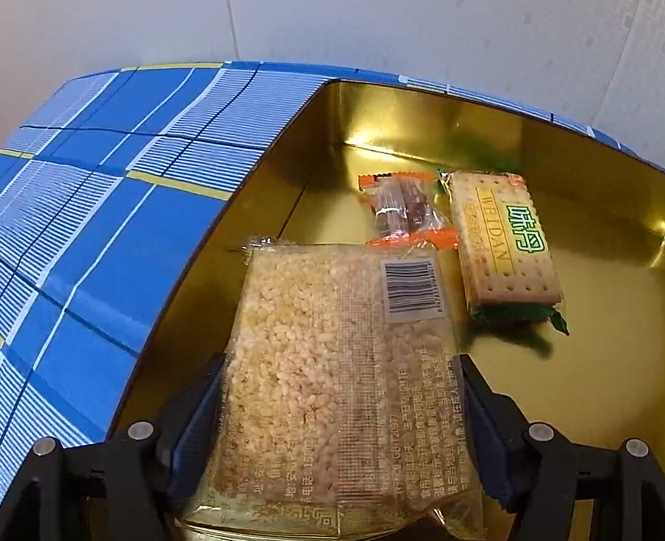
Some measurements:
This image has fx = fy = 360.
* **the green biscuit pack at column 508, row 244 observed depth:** 0.159 metres
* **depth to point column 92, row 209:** 0.213 metres
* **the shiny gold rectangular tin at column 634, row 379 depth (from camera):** 0.135 metres
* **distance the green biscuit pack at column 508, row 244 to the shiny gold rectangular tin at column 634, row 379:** 0.108 metres
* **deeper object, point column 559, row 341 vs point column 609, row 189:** point column 609, row 189
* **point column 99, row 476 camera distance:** 0.058 metres
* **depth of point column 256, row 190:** 0.152 metres
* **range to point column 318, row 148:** 0.207 metres
